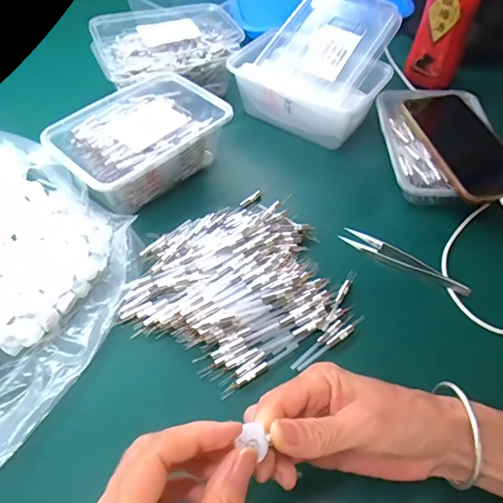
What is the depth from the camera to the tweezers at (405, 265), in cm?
42.2
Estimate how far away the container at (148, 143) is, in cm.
48.4
